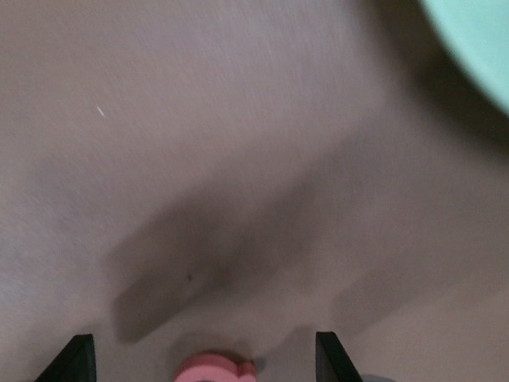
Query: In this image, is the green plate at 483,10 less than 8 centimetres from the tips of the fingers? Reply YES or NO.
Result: NO
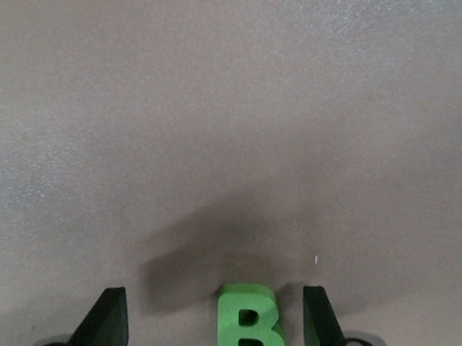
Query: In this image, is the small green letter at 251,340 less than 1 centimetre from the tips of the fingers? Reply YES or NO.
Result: NO
